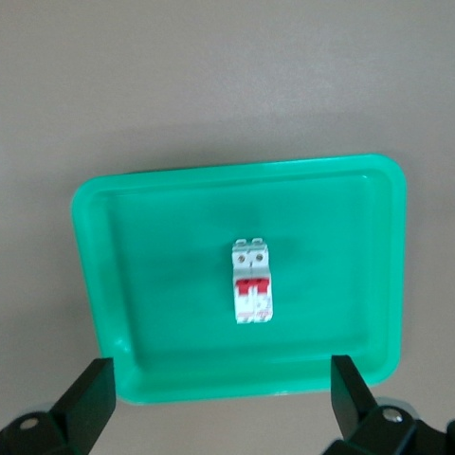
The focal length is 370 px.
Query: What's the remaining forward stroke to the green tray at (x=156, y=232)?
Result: 235 mm
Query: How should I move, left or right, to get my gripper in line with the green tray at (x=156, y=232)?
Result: Left
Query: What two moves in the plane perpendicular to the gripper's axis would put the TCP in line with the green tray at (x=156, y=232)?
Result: Left by 83 mm and up by 29 mm
